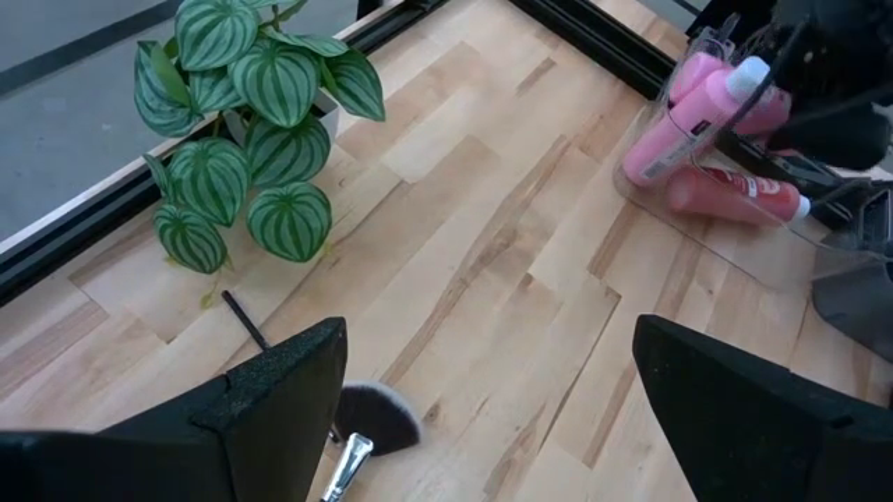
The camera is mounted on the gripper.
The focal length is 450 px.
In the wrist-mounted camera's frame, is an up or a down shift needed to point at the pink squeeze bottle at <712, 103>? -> Up
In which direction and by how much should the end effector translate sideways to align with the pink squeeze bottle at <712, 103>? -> Right by 211 millimetres
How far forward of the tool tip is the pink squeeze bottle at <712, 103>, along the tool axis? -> 305 millimetres
